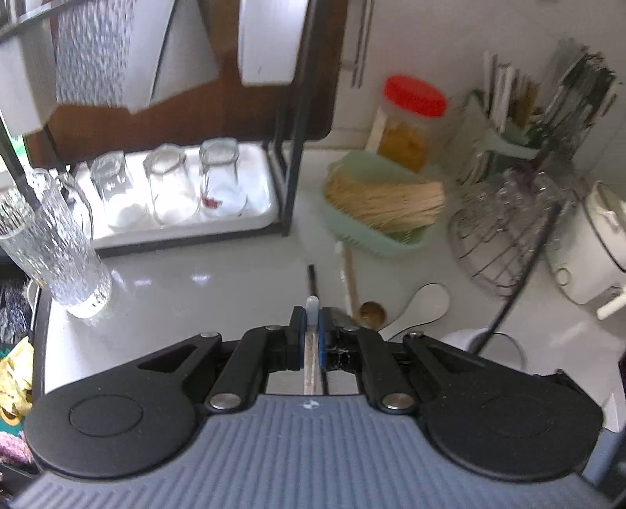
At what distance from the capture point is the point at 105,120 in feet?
0.813

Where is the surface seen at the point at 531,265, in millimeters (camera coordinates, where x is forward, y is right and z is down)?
(167, 155, 13)

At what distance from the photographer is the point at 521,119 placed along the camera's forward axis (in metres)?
0.377

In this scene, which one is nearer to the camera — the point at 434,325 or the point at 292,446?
the point at 292,446

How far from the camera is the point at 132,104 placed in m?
0.190

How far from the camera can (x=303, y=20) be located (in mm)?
168

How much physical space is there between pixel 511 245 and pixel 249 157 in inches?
18.17

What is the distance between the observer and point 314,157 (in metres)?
0.469

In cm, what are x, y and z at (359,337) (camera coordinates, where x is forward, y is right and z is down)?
(9.8, 1.6, 3.1)

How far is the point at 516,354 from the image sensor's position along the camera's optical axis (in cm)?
18.6

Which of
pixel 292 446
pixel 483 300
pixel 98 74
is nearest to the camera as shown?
pixel 292 446

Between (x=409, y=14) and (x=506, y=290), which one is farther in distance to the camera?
(x=506, y=290)

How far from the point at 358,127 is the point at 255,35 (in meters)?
0.311

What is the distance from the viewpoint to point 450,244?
40.8 centimetres

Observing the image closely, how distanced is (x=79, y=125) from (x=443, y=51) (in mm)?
506

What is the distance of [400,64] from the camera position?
14.12 inches

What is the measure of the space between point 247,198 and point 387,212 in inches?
7.14

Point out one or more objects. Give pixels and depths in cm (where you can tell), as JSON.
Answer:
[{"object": "white ceramic spoon", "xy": [424, 303], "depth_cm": 34.3}, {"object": "wooden spoon", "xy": [372, 311], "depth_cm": 32.6}, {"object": "pale chopstick", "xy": [340, 255], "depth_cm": 36.1}, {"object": "red-lidded jar", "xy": [410, 121], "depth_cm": 35.0}, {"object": "ribbed glass mug", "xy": [58, 251]}, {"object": "white chopstick", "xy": [311, 309]}]
